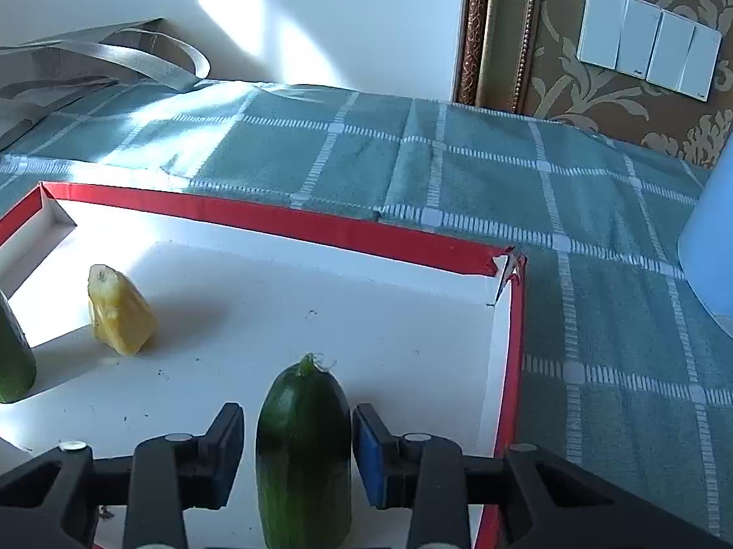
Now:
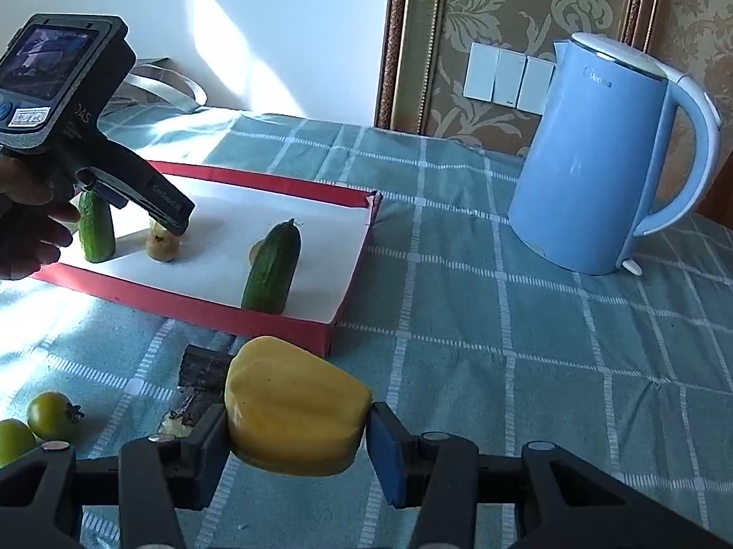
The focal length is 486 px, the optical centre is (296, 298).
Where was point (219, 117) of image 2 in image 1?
[227, 95]
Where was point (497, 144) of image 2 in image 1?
[621, 130]
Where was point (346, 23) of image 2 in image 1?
out of view
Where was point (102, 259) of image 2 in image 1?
[13, 398]
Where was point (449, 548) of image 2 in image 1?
on the gripper
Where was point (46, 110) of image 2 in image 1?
out of view
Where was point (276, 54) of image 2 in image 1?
[307, 3]
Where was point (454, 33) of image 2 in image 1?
out of view
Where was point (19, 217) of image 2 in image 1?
out of view
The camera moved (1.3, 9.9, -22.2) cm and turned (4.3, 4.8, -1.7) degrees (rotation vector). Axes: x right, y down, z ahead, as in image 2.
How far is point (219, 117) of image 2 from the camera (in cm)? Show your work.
Same point in image 1: (227, 95)
Lens distortion: too large to triangulate
Depth ~ 68.1 cm
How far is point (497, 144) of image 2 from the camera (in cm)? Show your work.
Same point in image 1: (621, 130)
Lens distortion: too large to triangulate
Depth ~ 71.0 cm
